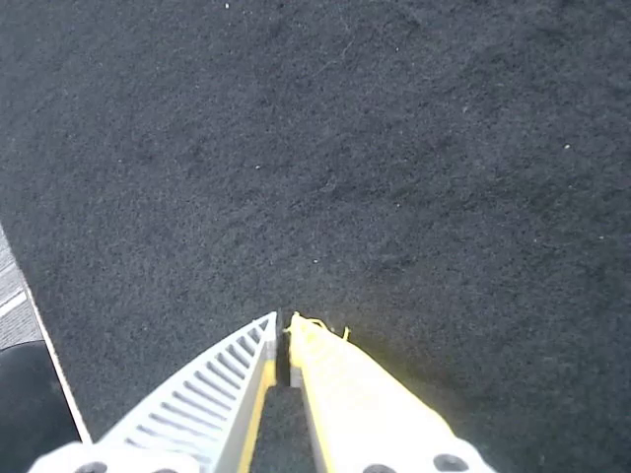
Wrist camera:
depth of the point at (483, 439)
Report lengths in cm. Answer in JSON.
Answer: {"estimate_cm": 17}
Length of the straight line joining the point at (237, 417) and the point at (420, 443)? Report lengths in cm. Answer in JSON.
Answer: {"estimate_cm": 4}
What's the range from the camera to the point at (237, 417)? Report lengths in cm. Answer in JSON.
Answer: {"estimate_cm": 9}
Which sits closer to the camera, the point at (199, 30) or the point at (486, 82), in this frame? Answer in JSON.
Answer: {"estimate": "point at (486, 82)"}
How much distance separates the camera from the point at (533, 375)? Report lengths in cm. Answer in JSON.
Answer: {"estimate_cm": 17}
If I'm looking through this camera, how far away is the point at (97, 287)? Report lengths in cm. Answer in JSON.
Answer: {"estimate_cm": 23}
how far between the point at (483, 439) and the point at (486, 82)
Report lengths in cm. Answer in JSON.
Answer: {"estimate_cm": 14}
